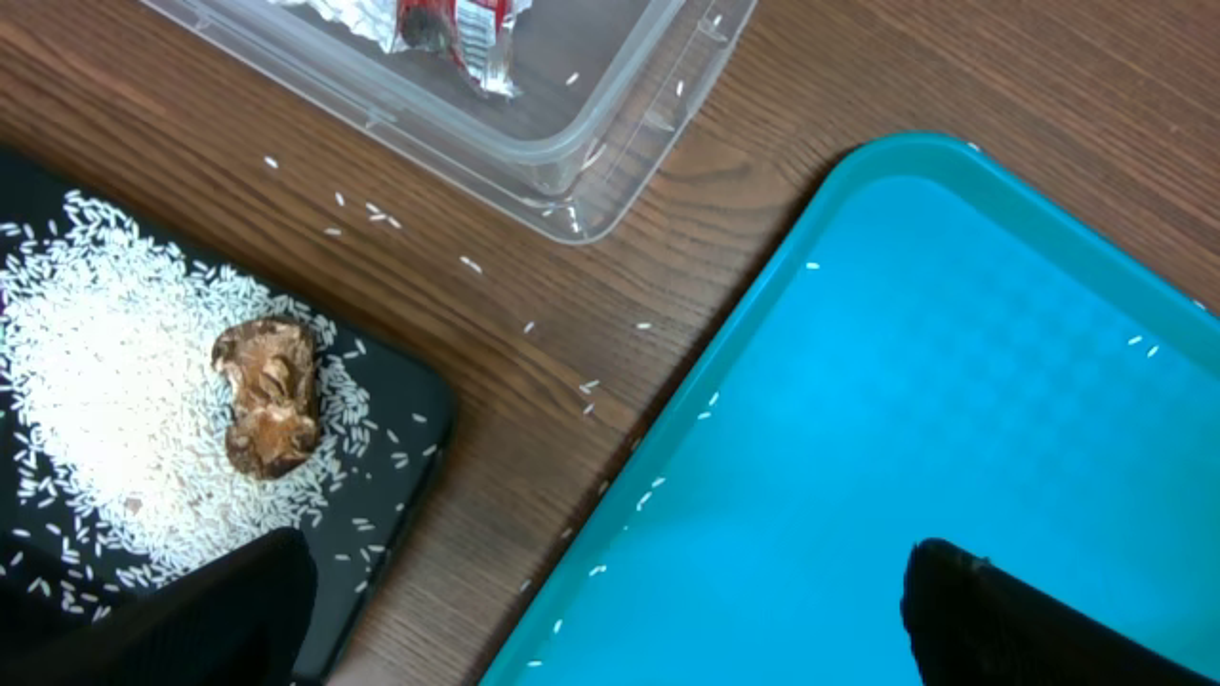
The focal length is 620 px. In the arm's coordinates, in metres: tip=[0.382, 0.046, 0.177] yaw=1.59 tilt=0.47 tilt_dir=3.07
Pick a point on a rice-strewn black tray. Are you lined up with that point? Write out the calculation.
Rice-strewn black tray: pixel (408, 391)
Where the gripper would land: (590, 426)
Offset right in the picture ~ -0.079 m
Offset up in the picture ~ 0.016 m
Picture right, in the arm's axes = (cos(yaw), sin(yaw)) = (cos(1.59), sin(1.59)) = (-0.019, 1.000)
Picture up, in the arm's axes = (-sin(yaw), cos(yaw)) = (-1.000, -0.019)
Move = offset right * picture right + offset up * picture up = -0.079 * (-0.019, 1.000) + 0.016 * (-1.000, -0.019) = (-0.014, -0.079) m
Goal = tip + move = (0.382, 0.046) + (-0.014, -0.079) = (0.368, -0.033) m
Distance to move = sqrt((-0.014)**2 + (-0.079)**2) = 0.080 m
Lined up (within 0.02 m)? 0.080 >= 0.02, so no
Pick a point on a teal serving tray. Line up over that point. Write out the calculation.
Teal serving tray: pixel (950, 387)
Where the gripper would land: (590, 426)
Offset right in the picture ~ 0.163 m
Offset up in the picture ~ 0.019 m
Picture right, in the arm's axes = (cos(yaw), sin(yaw)) = (cos(1.59), sin(1.59)) = (-0.019, 1.000)
Picture up, in the arm's axes = (-sin(yaw), cos(yaw)) = (-1.000, -0.019)
Move = offset right * picture right + offset up * picture up = 0.163 * (-0.019, 1.000) + 0.019 * (-1.000, -0.019) = (-0.022, 0.163) m
Goal = tip + move = (0.382, 0.046) + (-0.022, 0.163) = (0.360, 0.209) m
Distance to move = sqrt((-0.022)**2 + 0.163**2) = 0.164 m
Lined up before the move (within 0.02 m)? 0.164 >= 0.02, so no
